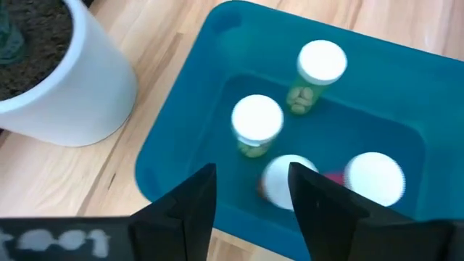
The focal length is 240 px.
> In the wrist view, how should the gripper be shifted to sit in line with the plant pot at <69, 80>?
Options: right 104 millimeters, up 38 millimeters | right 104 millimeters, down 38 millimeters | left 104 millimeters, down 38 millimeters | left 104 millimeters, up 38 millimeters
left 104 millimeters, up 38 millimeters
> In gripper-forward terms, how far away is the plant pot at <69, 80> from the tips?
Options: 4 millimeters | 8 millimeters | 18 millimeters | 38 millimeters
38 millimeters
